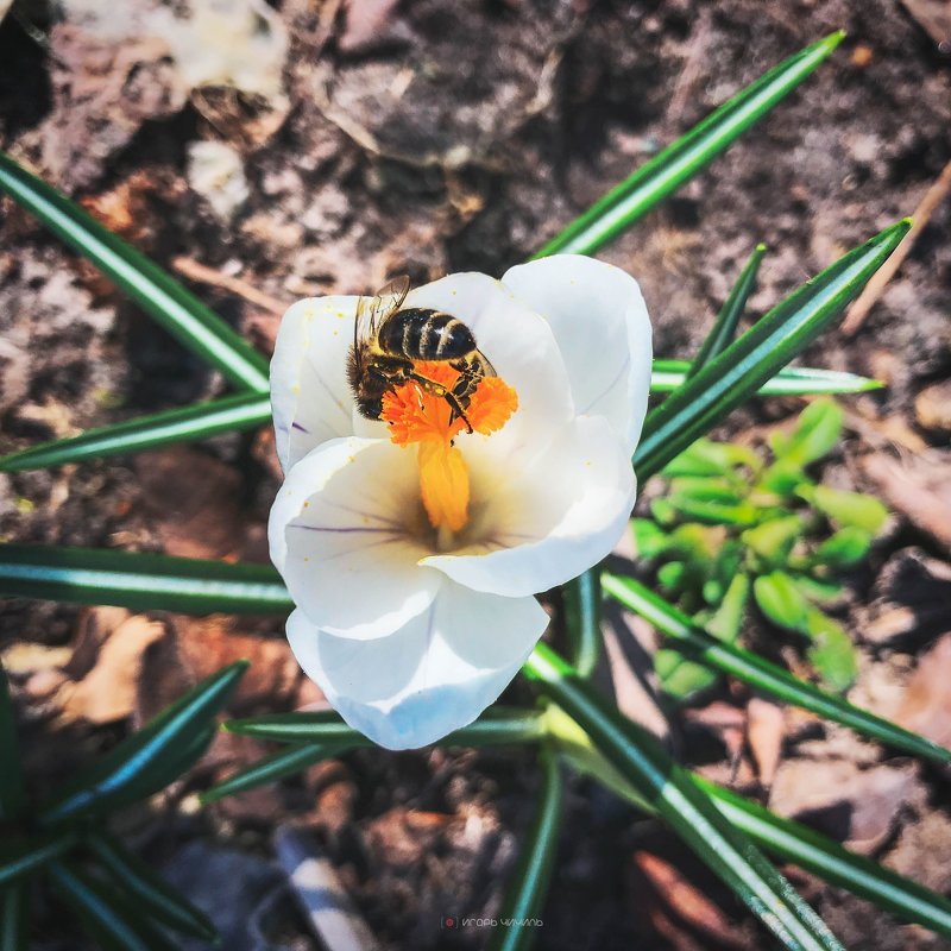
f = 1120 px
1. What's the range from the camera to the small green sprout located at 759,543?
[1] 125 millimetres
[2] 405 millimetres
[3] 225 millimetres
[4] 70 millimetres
1
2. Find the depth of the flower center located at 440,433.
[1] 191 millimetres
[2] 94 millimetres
2
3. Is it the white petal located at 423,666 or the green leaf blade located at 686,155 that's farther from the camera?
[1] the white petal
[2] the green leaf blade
2
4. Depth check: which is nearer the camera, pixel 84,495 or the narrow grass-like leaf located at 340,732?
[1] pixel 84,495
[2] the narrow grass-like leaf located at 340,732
2
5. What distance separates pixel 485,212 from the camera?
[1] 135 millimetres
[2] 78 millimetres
1
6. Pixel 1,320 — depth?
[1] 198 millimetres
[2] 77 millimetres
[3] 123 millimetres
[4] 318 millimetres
3
